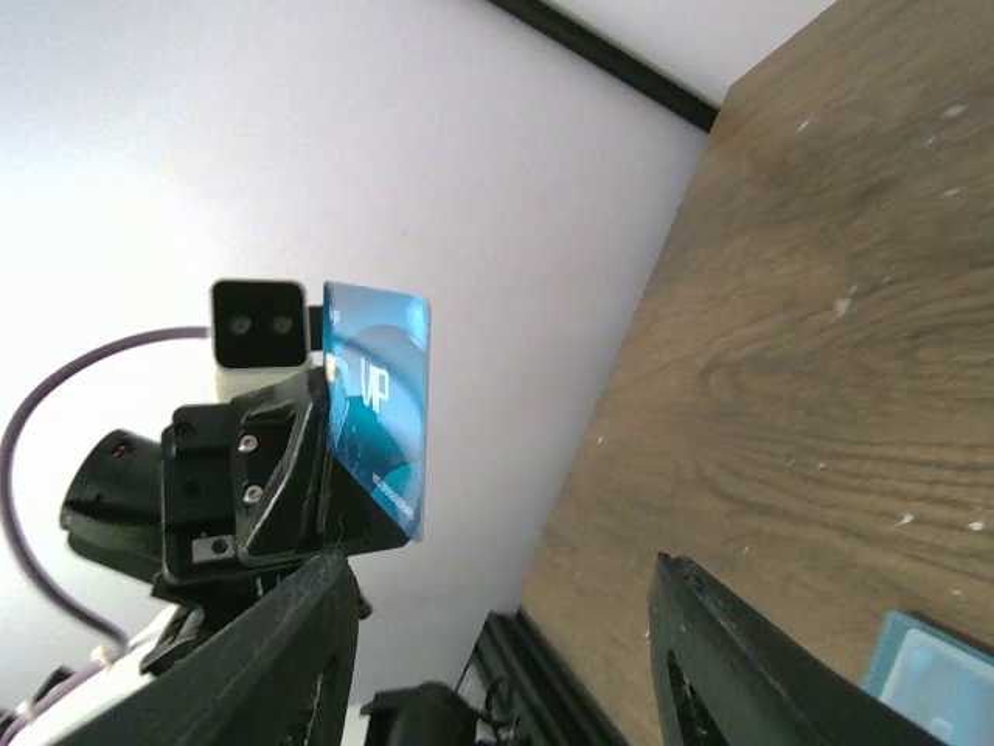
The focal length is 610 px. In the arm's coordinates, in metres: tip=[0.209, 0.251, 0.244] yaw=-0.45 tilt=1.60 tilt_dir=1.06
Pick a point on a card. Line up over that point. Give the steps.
Card: at (379, 407)
Going straight down, the gripper lands: right of the image
Gap right in the image ≈ -0.009 m
Gap up in the image ≈ 0.059 m
Image right, in the arm's axes = (cos(yaw), sin(yaw)) = (cos(-0.45), sin(-0.45)) = (0.900, -0.435)
Image up, in the arm's axes = (-sin(yaw), cos(yaw)) = (0.435, 0.900)
Move = gap right × image right + gap up × image up = -0.009 × (0.900, -0.435) + 0.059 × (0.435, 0.900) = (0.018, 0.057) m
New position = tip + move = (0.209, 0.251) + (0.018, 0.057) = (0.227, 0.308) m
Length of the move = √(0.018² + 0.057²) = 0.060 m
Lined up already (within 0.02 m)? 0.060 ≥ 0.02, so no
